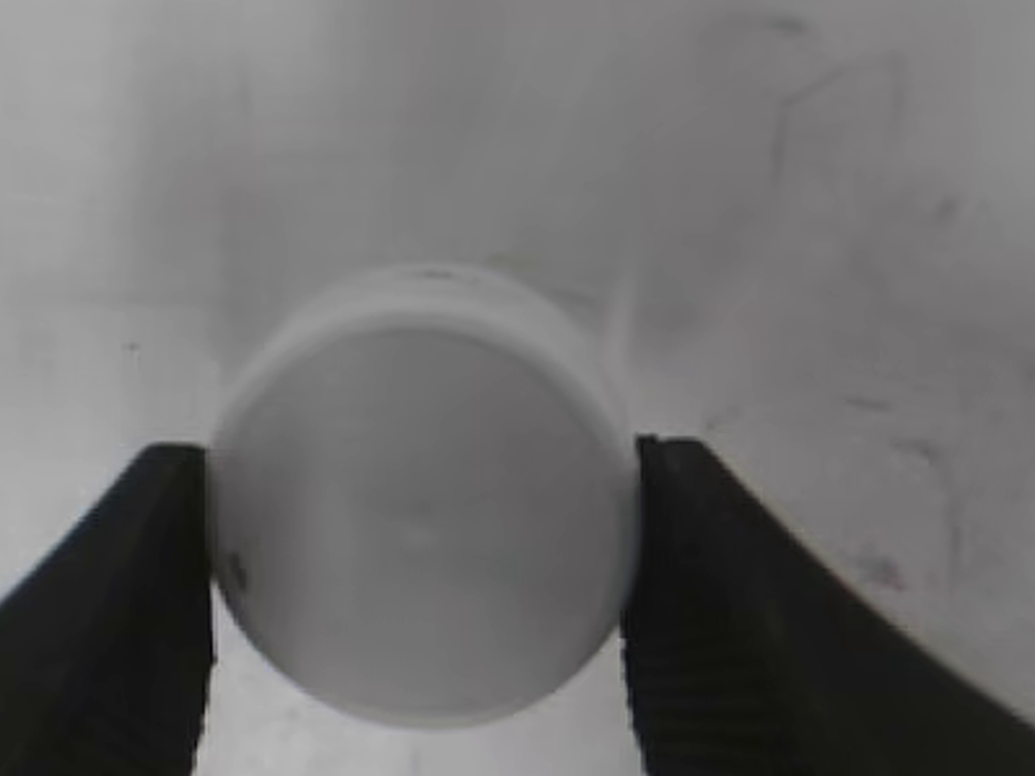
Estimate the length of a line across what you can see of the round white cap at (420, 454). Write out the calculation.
True span ≈ 4.3 cm
Opposite edges: (414, 266), (431, 727)
Span in pixels = √((431 - 414)² + (727 - 266)²) = 461 px
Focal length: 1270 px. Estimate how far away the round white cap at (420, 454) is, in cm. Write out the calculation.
Depth = focal length · true span / span in pixels = 1270 · 4.3 / 461 = 11.8 cm
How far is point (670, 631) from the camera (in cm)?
10.3
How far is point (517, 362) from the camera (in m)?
0.111
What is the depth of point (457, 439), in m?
0.111
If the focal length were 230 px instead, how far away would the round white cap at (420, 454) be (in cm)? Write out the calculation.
Depth = focal length · true span / span in pixels = 230 · 4.3 / 461 = 2.1 cm
